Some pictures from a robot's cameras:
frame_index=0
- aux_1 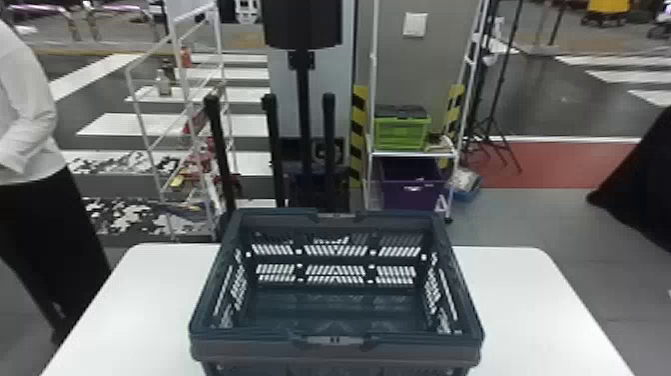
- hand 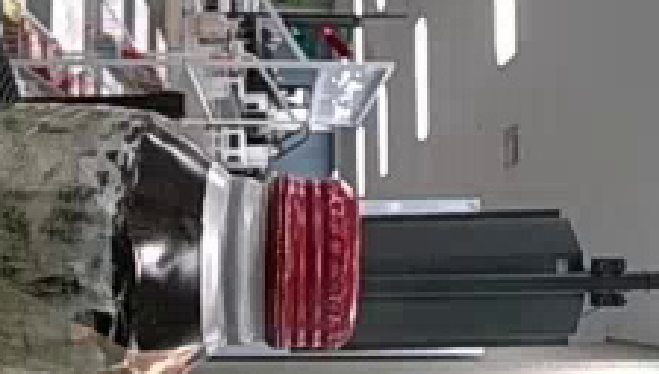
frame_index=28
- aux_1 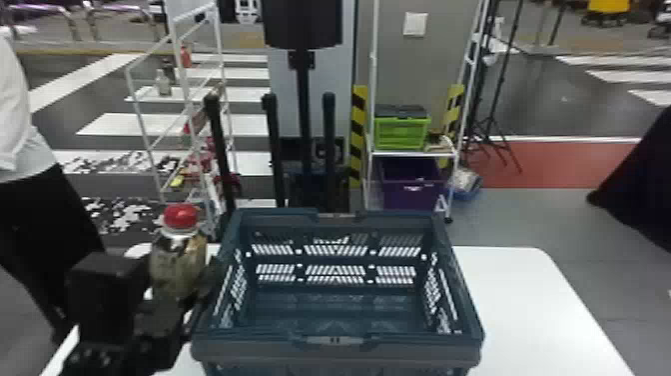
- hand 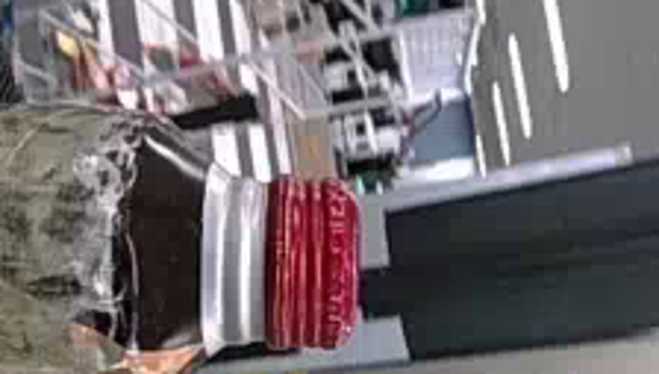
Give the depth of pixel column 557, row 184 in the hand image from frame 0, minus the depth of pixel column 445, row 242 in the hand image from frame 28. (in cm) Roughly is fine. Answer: 245
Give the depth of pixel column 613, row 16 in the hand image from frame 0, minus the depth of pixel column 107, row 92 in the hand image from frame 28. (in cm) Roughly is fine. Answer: 170
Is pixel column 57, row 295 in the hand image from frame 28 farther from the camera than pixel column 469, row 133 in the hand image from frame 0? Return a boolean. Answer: false
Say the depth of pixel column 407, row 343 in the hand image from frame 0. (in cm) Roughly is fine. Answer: 161
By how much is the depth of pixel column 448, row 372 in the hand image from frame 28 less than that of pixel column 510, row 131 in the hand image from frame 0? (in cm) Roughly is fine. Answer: 250
